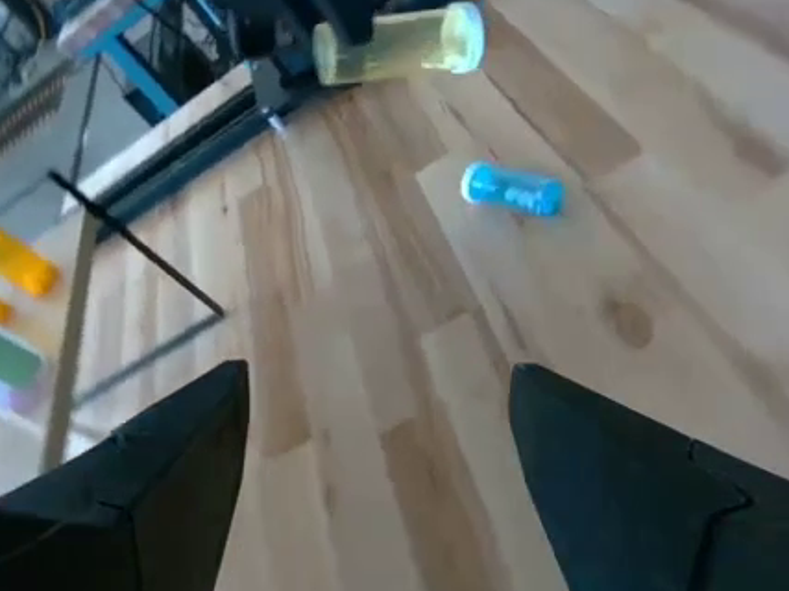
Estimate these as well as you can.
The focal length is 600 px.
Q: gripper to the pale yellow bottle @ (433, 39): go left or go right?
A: right
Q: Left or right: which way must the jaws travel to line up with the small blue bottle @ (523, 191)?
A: right
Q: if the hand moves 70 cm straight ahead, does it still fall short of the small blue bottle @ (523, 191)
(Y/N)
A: N
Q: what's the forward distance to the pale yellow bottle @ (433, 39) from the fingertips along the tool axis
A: 13.7 cm
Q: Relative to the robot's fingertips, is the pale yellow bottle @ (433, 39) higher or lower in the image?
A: higher
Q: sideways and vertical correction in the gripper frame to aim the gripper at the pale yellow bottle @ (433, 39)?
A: right 2.4 cm, up 6.6 cm
